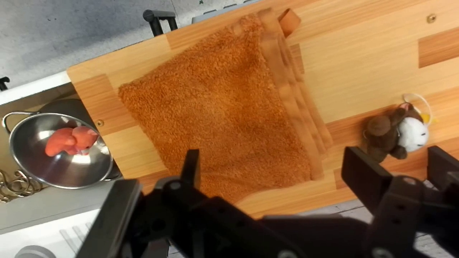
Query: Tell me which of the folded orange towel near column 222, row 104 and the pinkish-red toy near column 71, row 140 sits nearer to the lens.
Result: The folded orange towel.
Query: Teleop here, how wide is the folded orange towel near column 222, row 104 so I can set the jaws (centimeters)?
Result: Approximately 13.6 centimeters.
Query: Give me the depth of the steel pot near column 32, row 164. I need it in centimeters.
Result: Approximately 34.9 centimeters.
